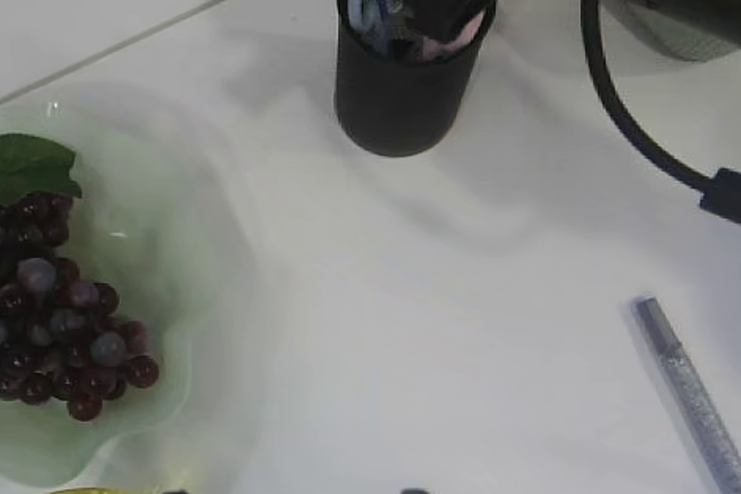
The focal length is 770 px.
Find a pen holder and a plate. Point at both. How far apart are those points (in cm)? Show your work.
Pen holder: pixel (395, 106), depth: about 44.0 cm
Plate: pixel (143, 236), depth: about 48.2 cm
Difference across the image: about 16.5 cm
Depth difference = 48.2 - 44.0 = 4.2 cm
Distance = sqrt(difference across the image^2 + depth difference^2) = sqrt(16.5^2 + 4.2^2) = 17.0 cm
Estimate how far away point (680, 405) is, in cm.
45.4
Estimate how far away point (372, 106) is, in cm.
45.1
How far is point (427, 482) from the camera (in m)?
0.45
